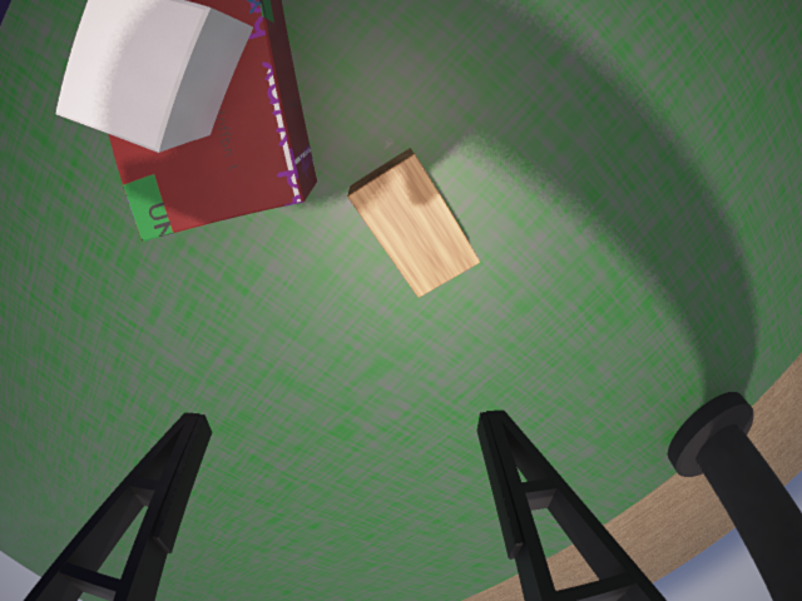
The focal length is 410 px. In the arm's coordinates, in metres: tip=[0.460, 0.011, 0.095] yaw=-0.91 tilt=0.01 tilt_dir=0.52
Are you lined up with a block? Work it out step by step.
Block: at (412, 223)
Spot straight below the gripper: (358, 238)
Offset right in the image ~ 0.024 m
Offset up in the image ~ 0.013 m
Image right, in the arm's axes = (cos(yaw), sin(yaw)) = (cos(-0.91), sin(-0.91)) = (0.614, -0.790)
Image up, in the arm's axes = (-sin(yaw), cos(yaw)) = (0.790, 0.614)
Move = offset right * image right + offset up * image up = 0.024 * (0.614, -0.790) + 0.013 * (0.790, 0.614) = (0.025, -0.011) m
Goal = tip + move = (0.460, 0.011) + (0.025, -0.011) = (0.485, 0.000) m
Length of the move = sqrt(0.025**2 + (-0.011)**2) = 0.027 m
Lined up (within 0.02 m)? 0.027 >= 0.02, so no
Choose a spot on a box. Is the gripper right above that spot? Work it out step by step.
Box: at (238, 145)
Spot straight below the gripper: (358, 238)
Offset right in the image ~ -0.040 m
Offset up in the image ~ 0.050 m
Image right, in the arm's axes = (cos(yaw), sin(yaw)) = (cos(-0.91), sin(-0.91)) = (0.614, -0.790)
Image up, in the arm's axes = (-sin(yaw), cos(yaw)) = (0.790, 0.614)
Move = offset right * image right + offset up * image up = -0.040 * (0.614, -0.790) + 0.050 * (0.790, 0.614) = (0.015, 0.062) m
Goal = tip + move = (0.460, 0.011) + (0.015, 0.062) = (0.475, 0.073) m
Length of the move = sqrt(0.015**2 + 0.062**2) = 0.064 m
Lined up (within 0.02 m)? 0.064 >= 0.02, so no
